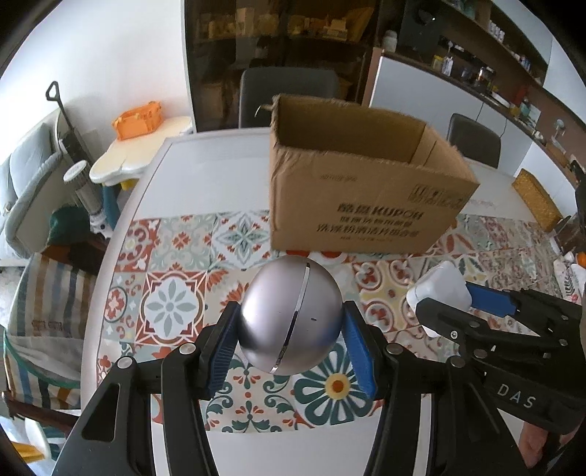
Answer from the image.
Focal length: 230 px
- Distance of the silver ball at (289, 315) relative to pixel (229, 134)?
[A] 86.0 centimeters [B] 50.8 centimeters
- [B] 50.8 centimeters
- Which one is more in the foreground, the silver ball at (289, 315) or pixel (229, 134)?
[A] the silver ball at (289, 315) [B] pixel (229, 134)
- [A] the silver ball at (289, 315)
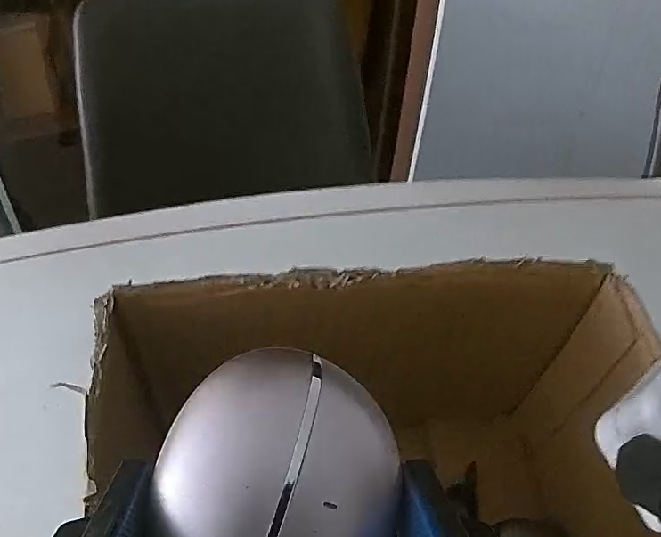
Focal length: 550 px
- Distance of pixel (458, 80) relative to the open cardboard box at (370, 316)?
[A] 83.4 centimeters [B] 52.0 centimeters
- [A] 83.4 centimeters
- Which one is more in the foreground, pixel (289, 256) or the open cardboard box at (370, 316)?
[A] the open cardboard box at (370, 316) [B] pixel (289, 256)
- [A] the open cardboard box at (370, 316)
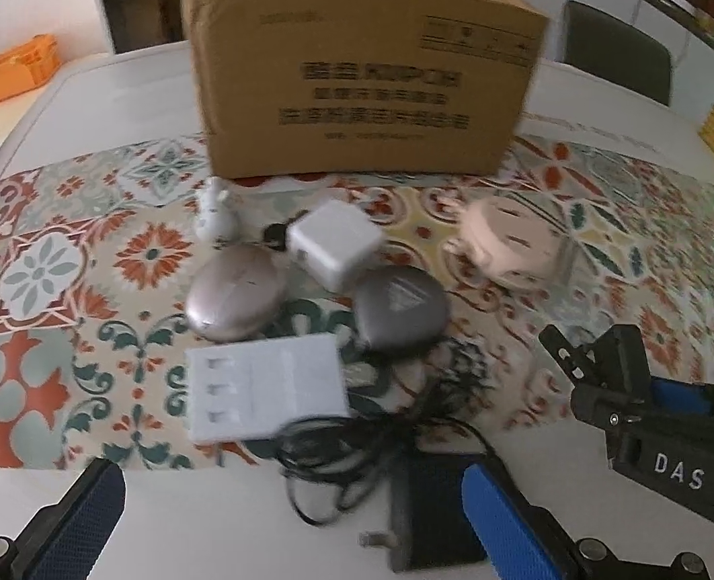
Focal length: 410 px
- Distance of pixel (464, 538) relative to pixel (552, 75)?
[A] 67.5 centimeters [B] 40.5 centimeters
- [A] 67.5 centimeters
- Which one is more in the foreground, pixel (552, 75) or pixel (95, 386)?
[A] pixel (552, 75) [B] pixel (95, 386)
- [B] pixel (95, 386)
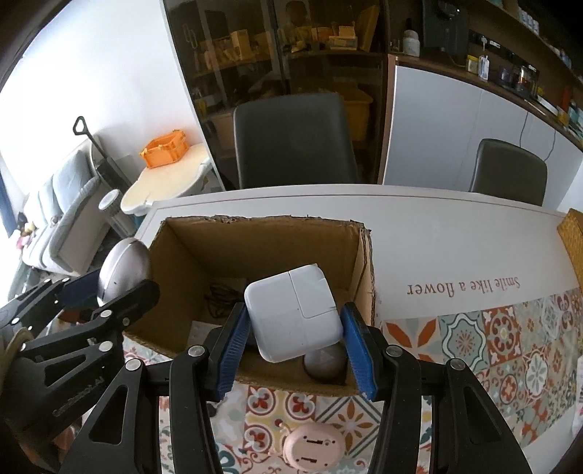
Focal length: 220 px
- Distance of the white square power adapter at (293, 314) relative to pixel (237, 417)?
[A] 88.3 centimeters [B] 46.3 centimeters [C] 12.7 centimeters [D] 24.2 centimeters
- [D] 24.2 centimeters
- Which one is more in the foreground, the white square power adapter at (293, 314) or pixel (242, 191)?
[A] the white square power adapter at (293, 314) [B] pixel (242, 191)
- [A] the white square power adapter at (293, 314)
